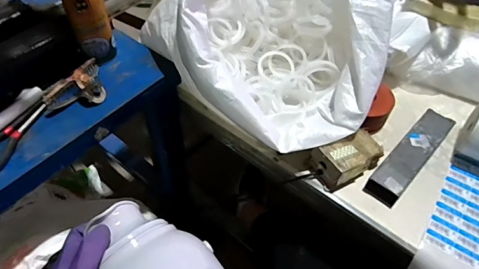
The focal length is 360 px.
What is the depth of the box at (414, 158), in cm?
57.2
